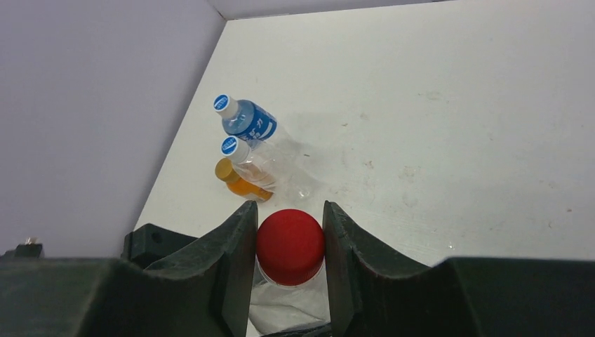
Would the gripper be moving toward the blue-and-white bottle cap located at (226, 107) if it traveled left? -> yes
Toward the small orange bottle located at (244, 189): does the red cap located at (290, 236) go closer to the camera or farther from the camera? -> farther
Compared to the red cap located at (290, 236), is the blue-and-white bottle cap located at (226, 107) down or up on screen? -> up
So to get the blue-labelled bottle located at (250, 124) to the red cap located at (290, 236), are we moving it closer to the camera or farther from the camera? -> closer
which way do i move the gripper sideways to line up with the blue-labelled bottle located at (250, 124)? -> left
Which way, right or left, must a person slide the small orange bottle located at (244, 189) in this image to put it in line with the gripper? -> right
